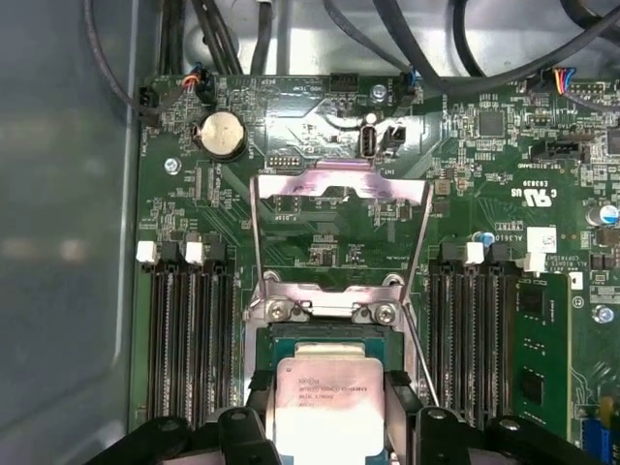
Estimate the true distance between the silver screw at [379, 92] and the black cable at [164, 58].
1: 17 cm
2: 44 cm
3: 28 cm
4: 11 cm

4: 11 cm

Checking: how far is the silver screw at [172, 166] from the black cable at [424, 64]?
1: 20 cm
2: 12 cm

2: 12 cm

